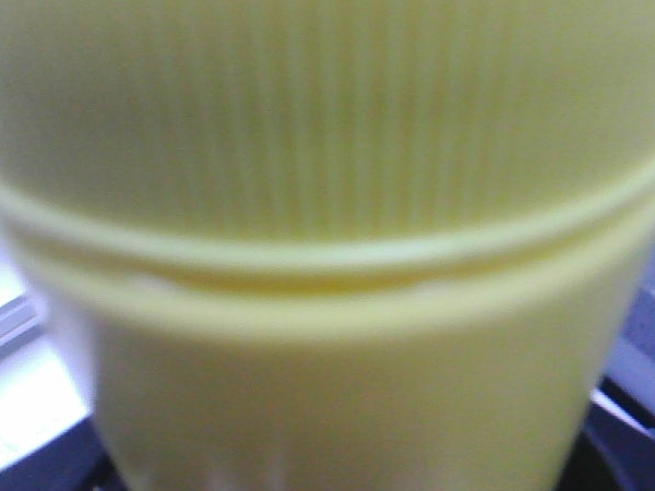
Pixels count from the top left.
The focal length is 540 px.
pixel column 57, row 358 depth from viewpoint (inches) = 10.9
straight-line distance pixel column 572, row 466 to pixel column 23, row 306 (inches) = 10.1
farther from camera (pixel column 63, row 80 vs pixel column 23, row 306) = pixel column 23, row 306
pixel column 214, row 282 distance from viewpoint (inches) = 2.6
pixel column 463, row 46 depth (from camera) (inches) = 2.2
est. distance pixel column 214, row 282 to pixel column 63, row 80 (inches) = 1.1
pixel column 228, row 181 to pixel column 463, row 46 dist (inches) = 1.2
